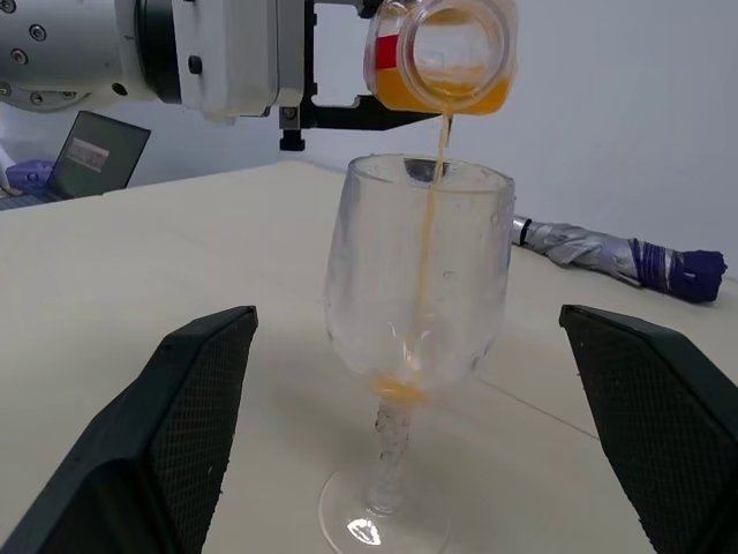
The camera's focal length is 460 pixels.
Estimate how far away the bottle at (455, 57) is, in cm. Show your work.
Actual size ~ 5.9 cm
Edges: (364, 57), (516, 57)
Apparent size = 516 - 364 = 152 px
Distance from the camera = focal length * actual size / apparent size = 460 * 5.9 / 152 = 17.9 cm
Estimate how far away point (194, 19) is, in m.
0.14
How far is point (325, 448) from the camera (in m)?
0.27
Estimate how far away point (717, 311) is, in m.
0.48
